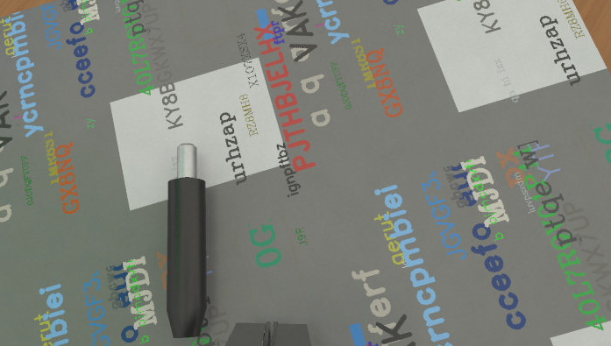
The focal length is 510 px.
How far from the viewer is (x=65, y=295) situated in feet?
0.465

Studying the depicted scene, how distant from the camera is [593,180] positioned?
138 mm

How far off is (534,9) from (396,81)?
0.152 ft

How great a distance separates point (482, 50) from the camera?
15.0cm

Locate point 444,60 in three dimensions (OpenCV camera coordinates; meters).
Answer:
(0.041, -0.033, 0.150)

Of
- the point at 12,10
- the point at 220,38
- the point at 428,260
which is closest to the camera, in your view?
the point at 428,260

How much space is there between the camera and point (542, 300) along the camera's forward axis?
131mm

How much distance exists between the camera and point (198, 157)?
149 millimetres

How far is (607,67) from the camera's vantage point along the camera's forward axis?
0.590 feet

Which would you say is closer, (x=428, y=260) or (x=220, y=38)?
(x=428, y=260)

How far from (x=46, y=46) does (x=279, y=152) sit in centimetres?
8.6

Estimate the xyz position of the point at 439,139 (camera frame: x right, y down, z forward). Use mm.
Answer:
(38, -9, 144)

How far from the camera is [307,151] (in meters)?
0.147

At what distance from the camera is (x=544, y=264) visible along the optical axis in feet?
0.438

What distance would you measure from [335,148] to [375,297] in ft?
0.139

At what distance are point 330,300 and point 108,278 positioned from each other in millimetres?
62
